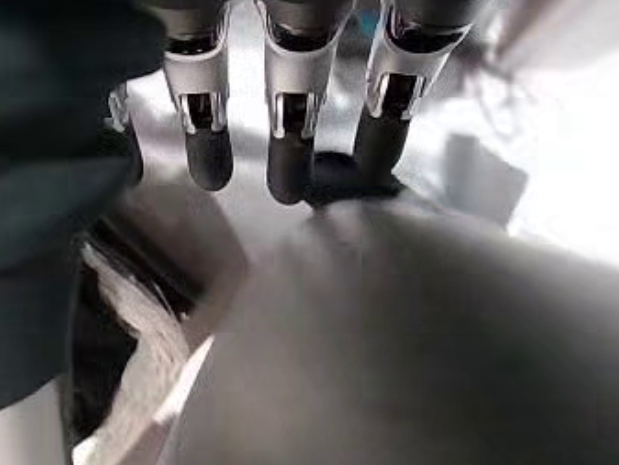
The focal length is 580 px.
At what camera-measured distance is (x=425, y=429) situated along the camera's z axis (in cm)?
9.3

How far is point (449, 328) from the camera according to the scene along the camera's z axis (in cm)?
11.6

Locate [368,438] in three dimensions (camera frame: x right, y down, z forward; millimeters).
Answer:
(10, 34, 94)

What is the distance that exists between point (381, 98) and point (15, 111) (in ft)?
0.415

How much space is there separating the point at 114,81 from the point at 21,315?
2.5 cm

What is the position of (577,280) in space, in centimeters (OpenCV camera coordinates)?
(5.5, 1.1, 13.1)

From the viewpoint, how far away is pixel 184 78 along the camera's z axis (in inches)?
6.00

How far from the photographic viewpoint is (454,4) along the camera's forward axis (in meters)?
0.115

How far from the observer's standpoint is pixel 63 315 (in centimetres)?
6.2

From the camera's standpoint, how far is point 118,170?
0.061 m

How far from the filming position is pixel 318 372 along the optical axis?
112 millimetres

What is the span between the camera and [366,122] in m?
0.179

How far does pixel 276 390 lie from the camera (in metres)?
0.113

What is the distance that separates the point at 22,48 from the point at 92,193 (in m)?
0.015

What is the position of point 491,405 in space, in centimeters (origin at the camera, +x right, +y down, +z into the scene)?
(2.9, 2.8, 9.5)

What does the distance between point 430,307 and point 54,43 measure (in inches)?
3.61
